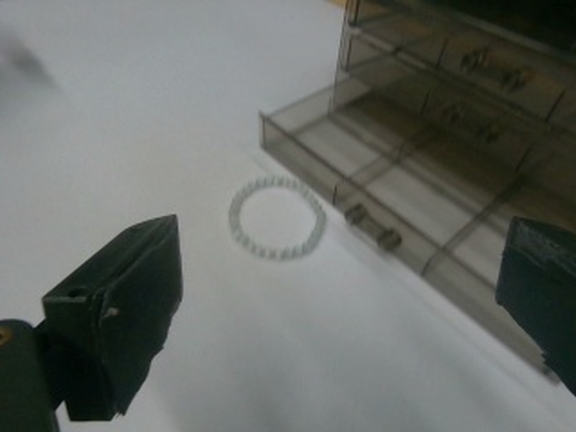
Between the point at column 281, row 310 and the point at column 405, row 393, what's the distance?
Options: 7 cm | 4 cm
-> 7 cm
Between the point at column 438, row 134 and the point at column 447, row 112, what's the distance?
Options: 15 cm | 3 cm | 7 cm
-> 7 cm
Between the point at column 166, row 137 and the point at column 312, row 380, what's the distance?
Options: 11 cm | 6 cm | 21 cm | 3 cm
-> 21 cm
Please report the distance between the lens and the point at column 319, row 71.
Options: 62 cm | 38 cm | 23 cm
-> 38 cm
